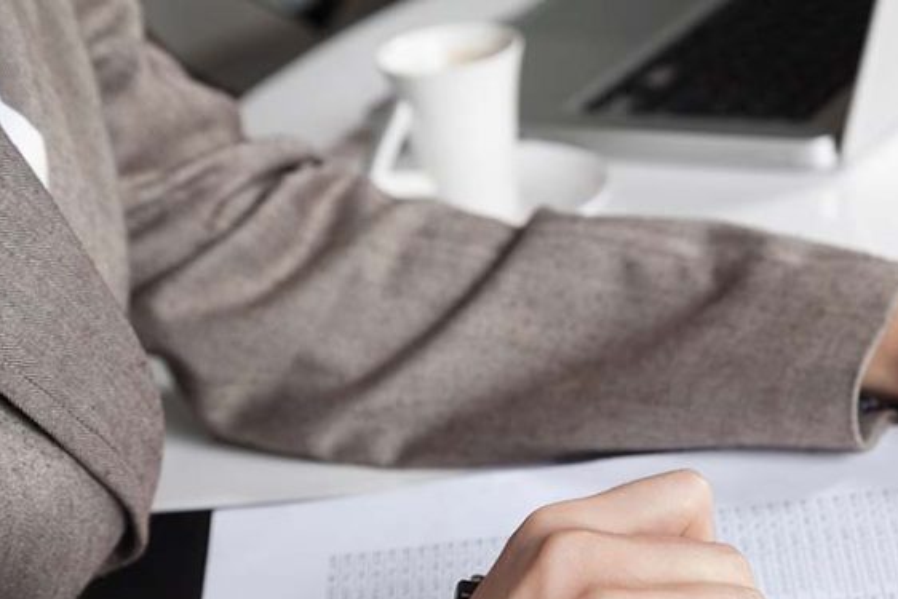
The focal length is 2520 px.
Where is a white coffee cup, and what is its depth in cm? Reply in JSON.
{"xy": [454, 115], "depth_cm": 93.3}
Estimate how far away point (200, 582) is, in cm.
77.0
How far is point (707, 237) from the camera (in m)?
0.842
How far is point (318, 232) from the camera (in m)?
0.876
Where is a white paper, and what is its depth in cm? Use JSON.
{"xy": [806, 556], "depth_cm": 72.9}
